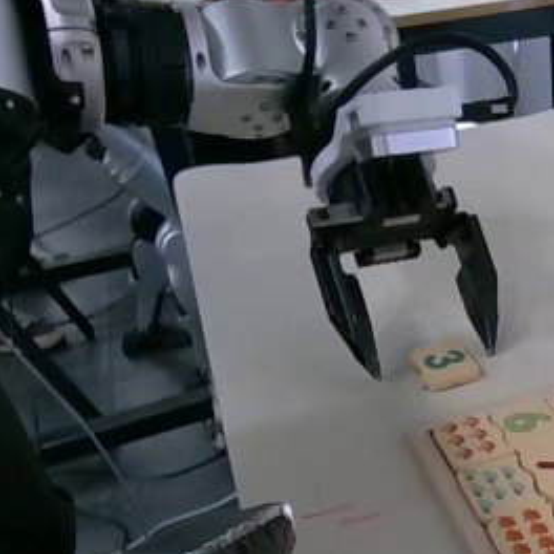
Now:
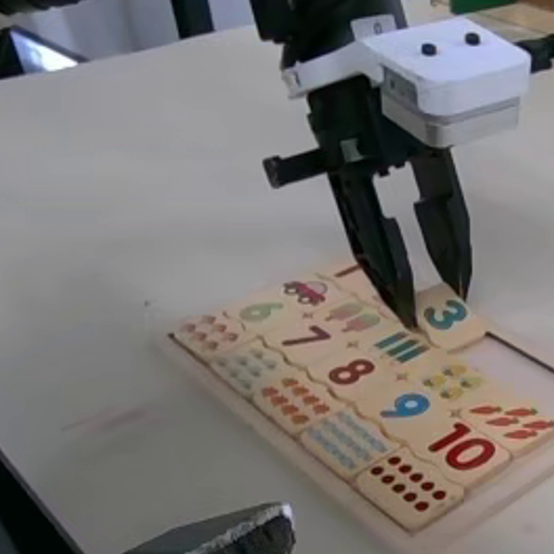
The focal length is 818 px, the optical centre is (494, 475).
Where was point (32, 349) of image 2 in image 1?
[304, 423]
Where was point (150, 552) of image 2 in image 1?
on the gripper
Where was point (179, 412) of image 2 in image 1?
[413, 524]
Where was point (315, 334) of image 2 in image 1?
out of view
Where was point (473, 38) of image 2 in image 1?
moved
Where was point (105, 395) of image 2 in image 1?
[351, 488]
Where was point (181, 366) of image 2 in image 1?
[430, 470]
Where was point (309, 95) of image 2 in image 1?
moved
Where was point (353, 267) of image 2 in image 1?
out of view
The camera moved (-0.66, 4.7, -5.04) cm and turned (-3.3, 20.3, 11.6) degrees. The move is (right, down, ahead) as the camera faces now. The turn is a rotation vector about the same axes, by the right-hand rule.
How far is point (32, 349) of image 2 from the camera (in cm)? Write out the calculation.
Match in image 1: (304, 423)
Lens distortion: small
With the camera's turn undone = (304, 423) rotated by (3.3, -20.3, -11.6) degrees = (-58, 442)
Parallax in y = 442 - 349 = 93 px
Pixels from centre = 442 - 475 = -33 px
Depth = (focal length * move down - pixels from centre * move ahead) / parallax = (818 * 4.7 - (-33) * (-5.04)) / 93 = (3844.6 - 166.32) / 93 = 3678.28 / 93 = 39.6 cm
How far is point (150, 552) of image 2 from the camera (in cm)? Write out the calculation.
Match in image 1: it moves with the camera, so can't triangulate
Estimated depth: about 7.6 cm
